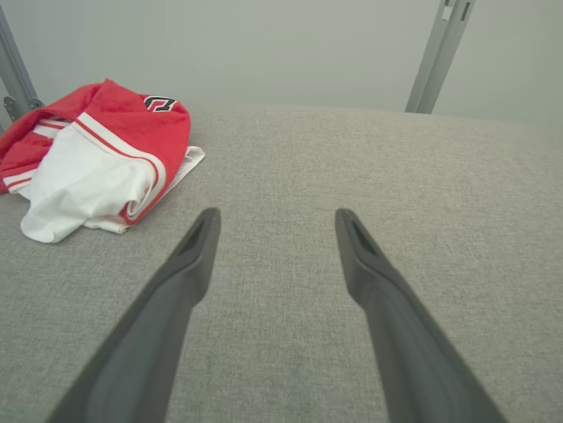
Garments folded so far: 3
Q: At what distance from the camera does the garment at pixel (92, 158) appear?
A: about 24.7cm
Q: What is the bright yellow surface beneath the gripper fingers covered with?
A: The surface isn't bright yellow; it is grey and looks like woven fabric.
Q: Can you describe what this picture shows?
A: Two dark gripper fingers reach over a grey fabric-like surface with a crumpled red and white garment at the left and a pale wall and metal posts behind.
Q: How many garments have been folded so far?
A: 3 garments
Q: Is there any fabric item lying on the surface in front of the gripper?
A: Yes, there is.
